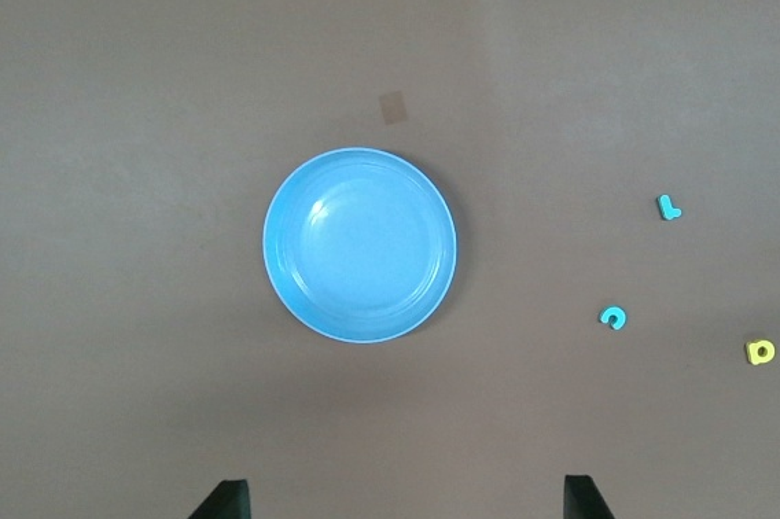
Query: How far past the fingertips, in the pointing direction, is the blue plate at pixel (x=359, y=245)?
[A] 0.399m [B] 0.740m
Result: [A] 0.399m
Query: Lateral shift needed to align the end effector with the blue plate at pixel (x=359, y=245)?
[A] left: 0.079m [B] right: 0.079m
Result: [A] left: 0.079m
